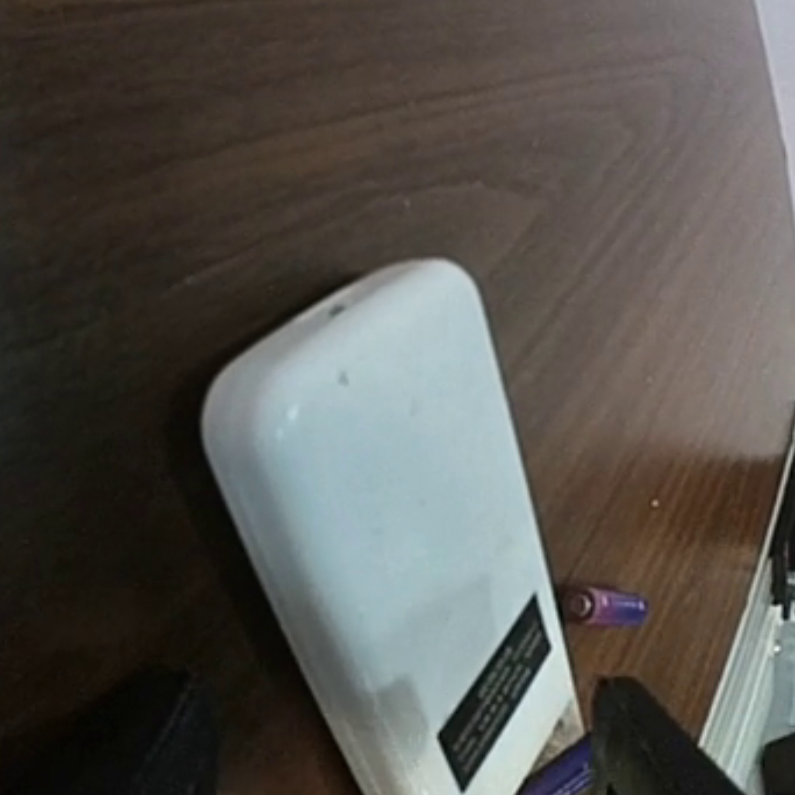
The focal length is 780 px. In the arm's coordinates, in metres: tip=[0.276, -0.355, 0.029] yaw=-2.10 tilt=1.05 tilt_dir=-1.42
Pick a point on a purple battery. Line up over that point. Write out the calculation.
Purple battery: at (589, 605)
Going straight down, the gripper lands at: (337, 697)
Offset right in the image: about 0.103 m
Offset up in the image: about -0.007 m, after correcting for the viewing angle (in raw pixels, the point is above the landing spot)
Image right, in the arm's axes = (cos(yaw), sin(yaw)) = (cos(-2.10), sin(-2.10)) = (-0.505, -0.863)
Image up, in the arm's axes = (-sin(yaw), cos(yaw)) = (0.863, -0.505)
Move = offset right * image right + offset up * image up = 0.103 * (-0.505, -0.863) + (-0.007) * (0.863, -0.505) = (-0.058, -0.085) m
New position = tip + move = (0.276, -0.355) + (-0.058, -0.085) = (0.218, -0.440) m
Length of the move = sqrt((-0.058)^2 + (-0.085)^2) = 0.103 m
Lined up before the move (within 0.02 m)? 0.103 >= 0.02, so no
